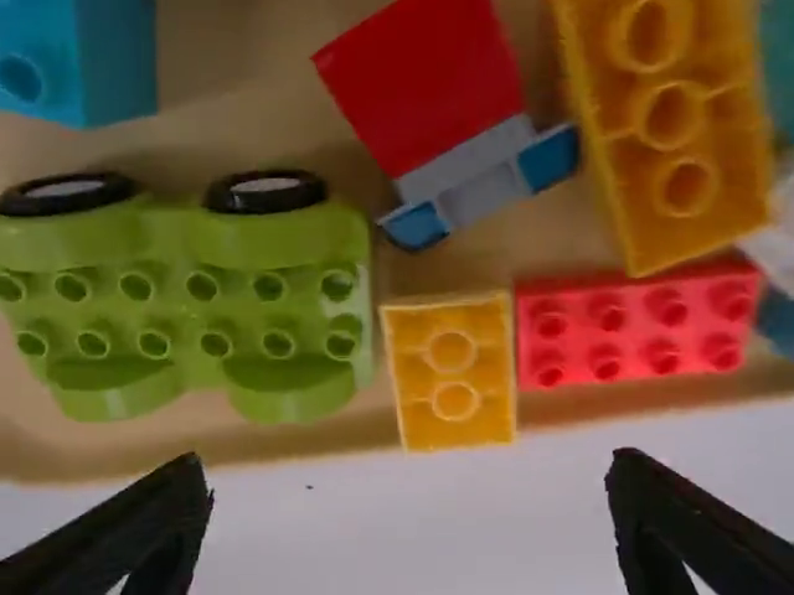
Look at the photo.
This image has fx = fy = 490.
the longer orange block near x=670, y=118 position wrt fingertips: 5.4 cm to the right, 6.3 cm up, 3.6 cm forward.
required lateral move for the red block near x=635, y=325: Right.
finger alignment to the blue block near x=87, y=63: 6.1 cm to the left, 7.3 cm up.
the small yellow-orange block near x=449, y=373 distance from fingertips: 3.8 cm.
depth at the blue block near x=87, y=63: 9.1 cm.
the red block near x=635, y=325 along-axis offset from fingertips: 4.6 cm.
